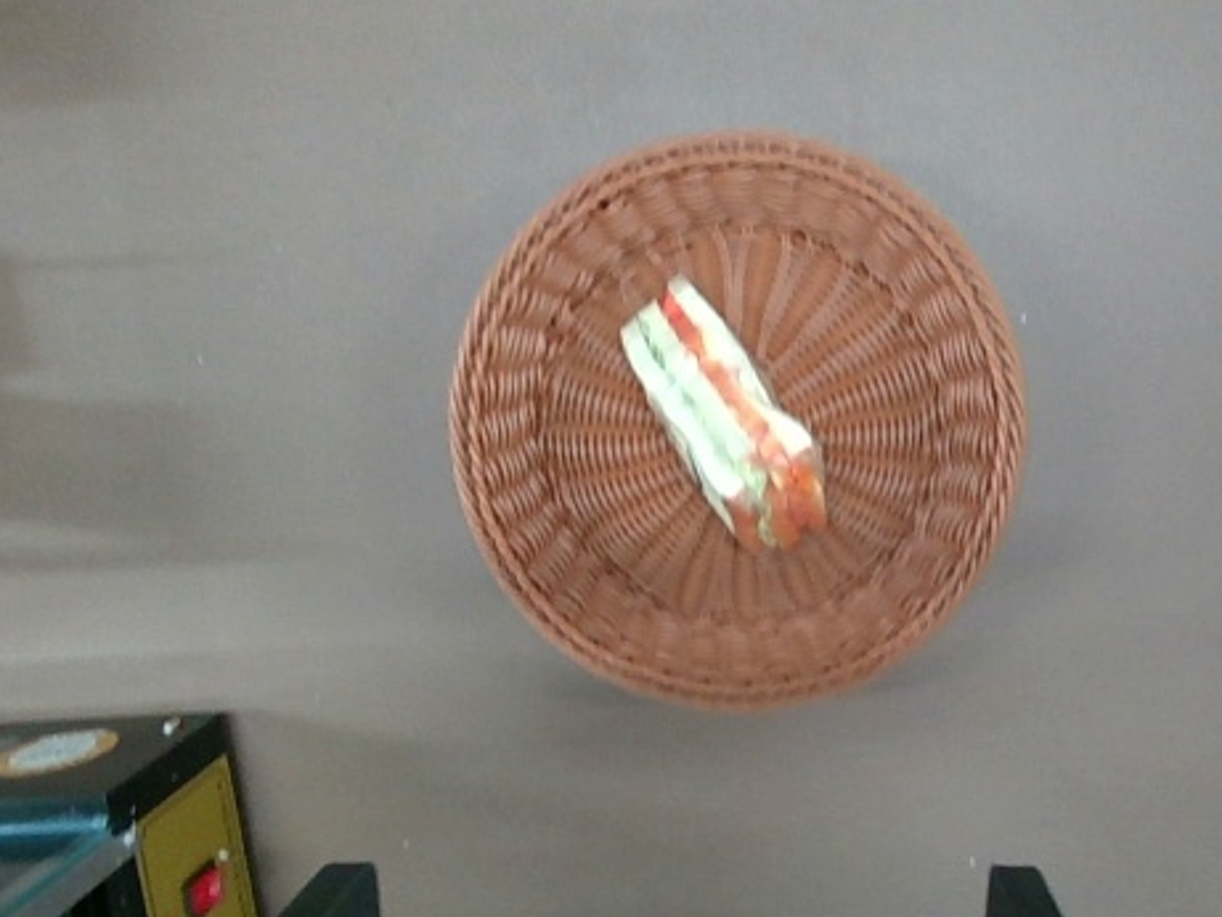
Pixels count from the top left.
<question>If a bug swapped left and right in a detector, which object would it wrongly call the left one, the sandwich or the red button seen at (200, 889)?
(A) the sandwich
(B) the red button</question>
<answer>(A)</answer>
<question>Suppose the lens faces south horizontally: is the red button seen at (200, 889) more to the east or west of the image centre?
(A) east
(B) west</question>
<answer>(A)</answer>
